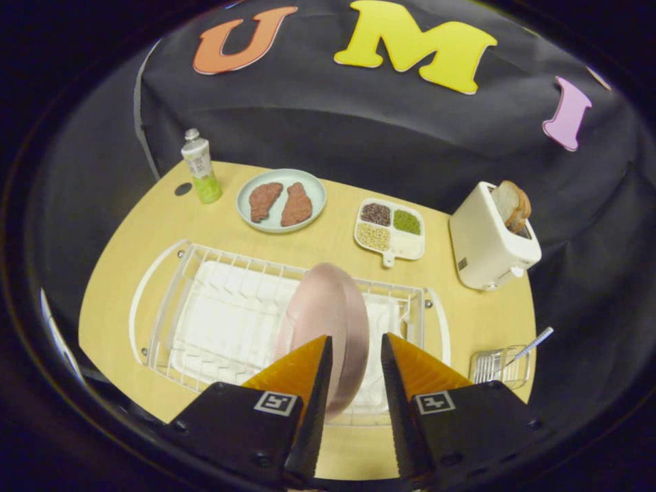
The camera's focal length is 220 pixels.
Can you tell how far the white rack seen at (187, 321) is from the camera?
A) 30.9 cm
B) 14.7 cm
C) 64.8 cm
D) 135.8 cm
A) 30.9 cm
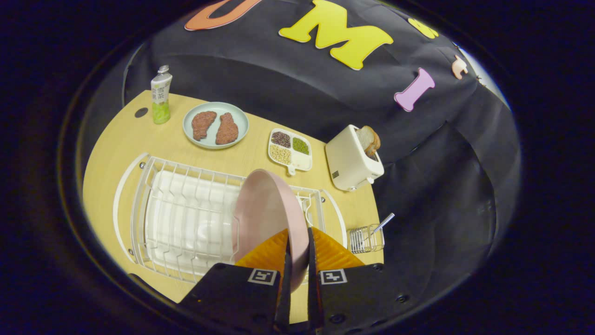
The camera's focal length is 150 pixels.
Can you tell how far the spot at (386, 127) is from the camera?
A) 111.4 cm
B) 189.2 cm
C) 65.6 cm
C) 65.6 cm
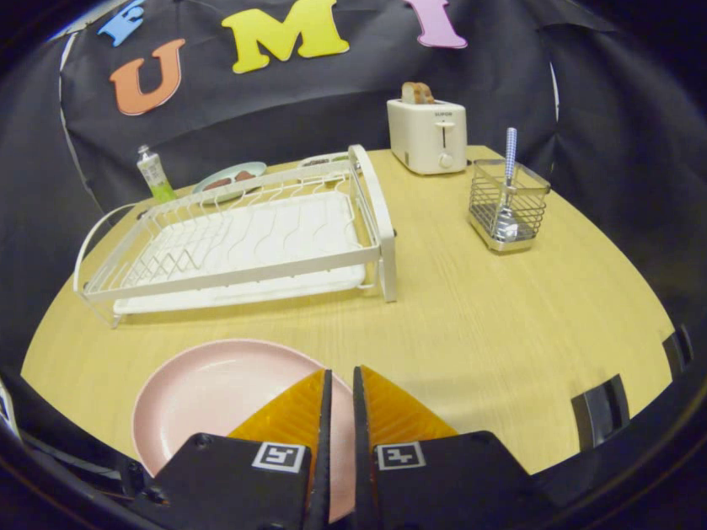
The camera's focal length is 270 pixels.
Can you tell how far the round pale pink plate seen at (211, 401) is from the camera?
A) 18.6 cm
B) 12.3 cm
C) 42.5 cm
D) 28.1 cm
A) 18.6 cm
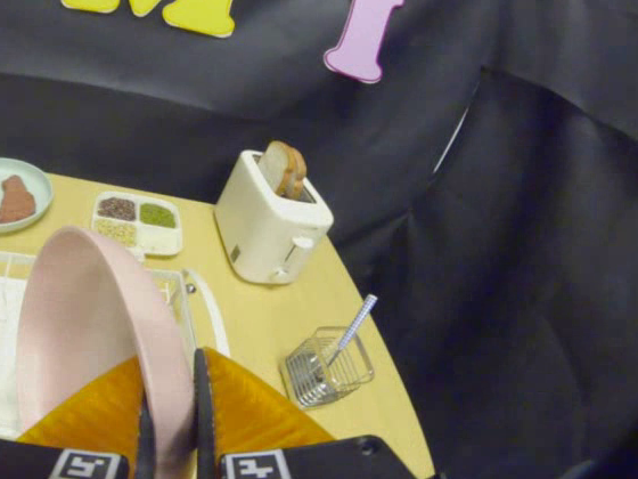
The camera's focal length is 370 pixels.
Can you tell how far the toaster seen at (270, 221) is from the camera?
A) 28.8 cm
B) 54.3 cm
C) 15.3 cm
B) 54.3 cm
